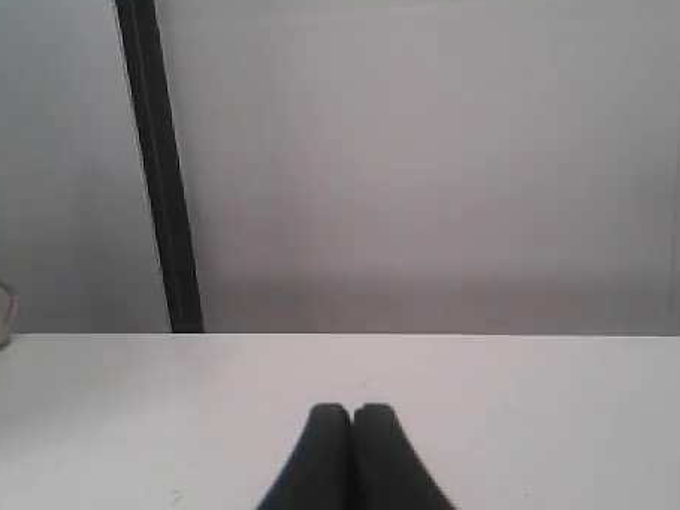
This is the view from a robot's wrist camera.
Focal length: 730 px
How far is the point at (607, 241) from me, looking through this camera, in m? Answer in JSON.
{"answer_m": 1.029}

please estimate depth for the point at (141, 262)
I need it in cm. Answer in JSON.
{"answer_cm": 105.9}

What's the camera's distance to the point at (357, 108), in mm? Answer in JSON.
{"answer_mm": 1021}

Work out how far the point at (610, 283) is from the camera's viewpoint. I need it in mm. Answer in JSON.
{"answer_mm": 1044}

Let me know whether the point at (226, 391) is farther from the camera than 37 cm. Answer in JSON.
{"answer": true}

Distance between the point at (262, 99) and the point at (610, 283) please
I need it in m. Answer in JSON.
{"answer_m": 0.555}

